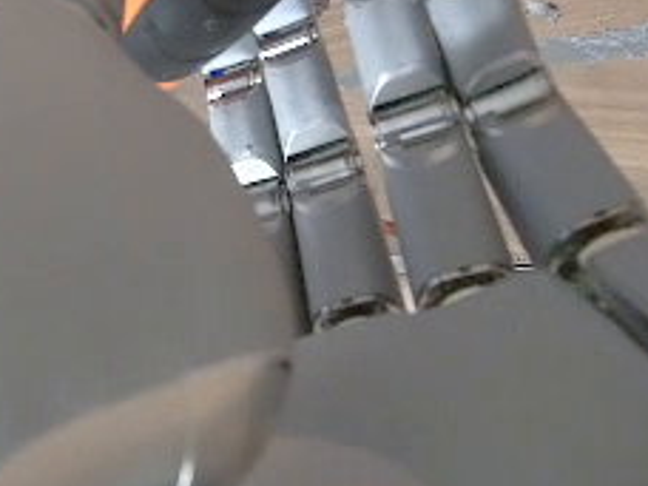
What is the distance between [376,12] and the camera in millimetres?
118

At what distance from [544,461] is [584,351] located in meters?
0.01

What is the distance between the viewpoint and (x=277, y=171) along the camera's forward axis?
0.13 m

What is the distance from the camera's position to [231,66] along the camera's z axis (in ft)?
0.46

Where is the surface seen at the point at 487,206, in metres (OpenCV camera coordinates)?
(0.026, -0.006, 0.111)

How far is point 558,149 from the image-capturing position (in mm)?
104

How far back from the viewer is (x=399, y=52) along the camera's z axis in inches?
4.58

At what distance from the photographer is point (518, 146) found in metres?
0.11

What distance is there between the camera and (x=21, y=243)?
1.84 inches

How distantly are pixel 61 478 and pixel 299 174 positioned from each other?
91mm

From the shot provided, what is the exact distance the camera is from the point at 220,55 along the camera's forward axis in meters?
0.13

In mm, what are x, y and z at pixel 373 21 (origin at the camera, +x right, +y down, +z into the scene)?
(9, -39, 119)

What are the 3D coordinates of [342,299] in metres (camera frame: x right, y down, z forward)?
(0.002, 0.009, 0.117)

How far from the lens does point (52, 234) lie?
0.158ft
